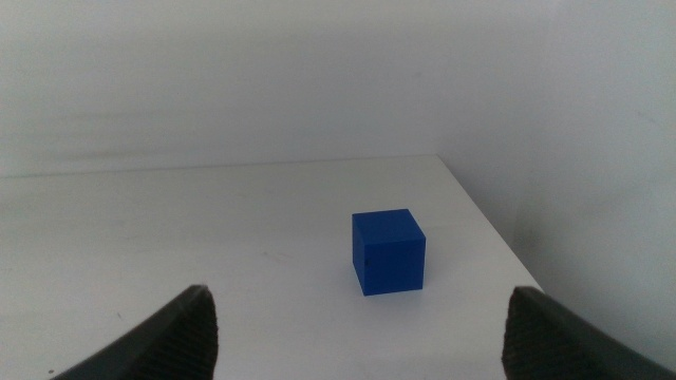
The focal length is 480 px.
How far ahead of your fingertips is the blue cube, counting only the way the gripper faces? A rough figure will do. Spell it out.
twenty-four centimetres

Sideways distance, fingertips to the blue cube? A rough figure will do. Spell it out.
right: three centimetres

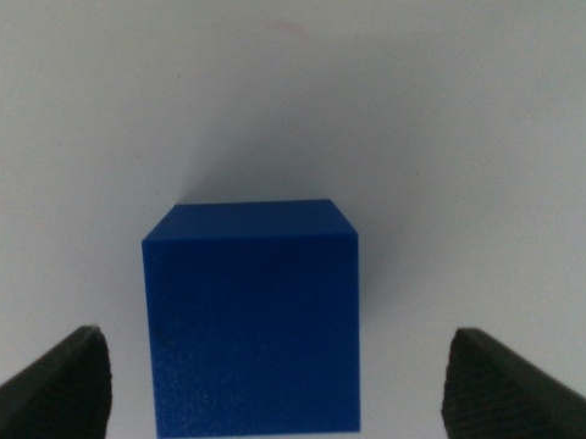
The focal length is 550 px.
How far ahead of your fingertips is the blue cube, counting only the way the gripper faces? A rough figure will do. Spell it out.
two centimetres

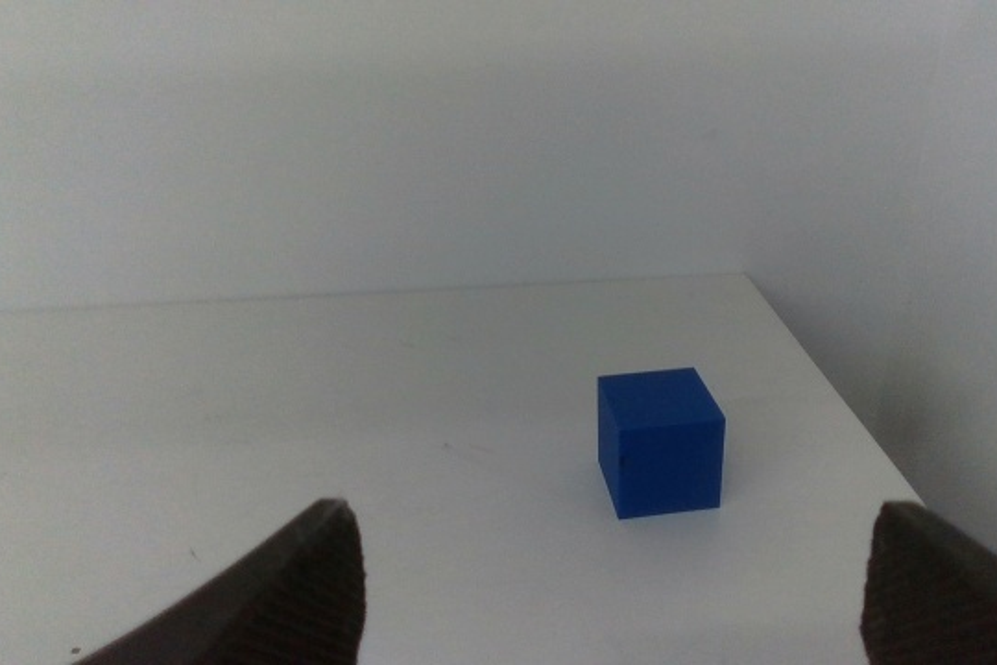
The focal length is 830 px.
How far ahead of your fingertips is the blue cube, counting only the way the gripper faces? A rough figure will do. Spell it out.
twenty-four centimetres

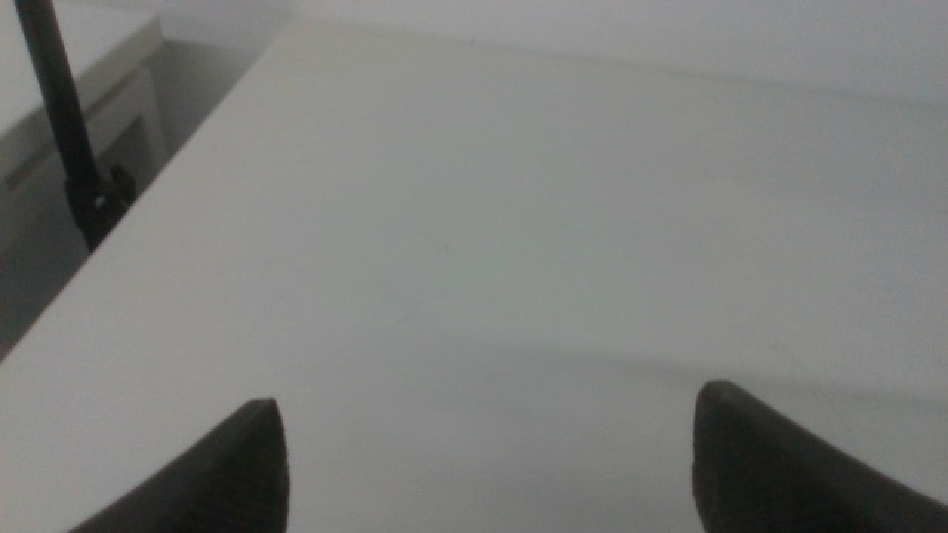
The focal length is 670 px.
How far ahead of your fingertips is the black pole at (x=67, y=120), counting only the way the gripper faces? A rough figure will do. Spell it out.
thirty centimetres

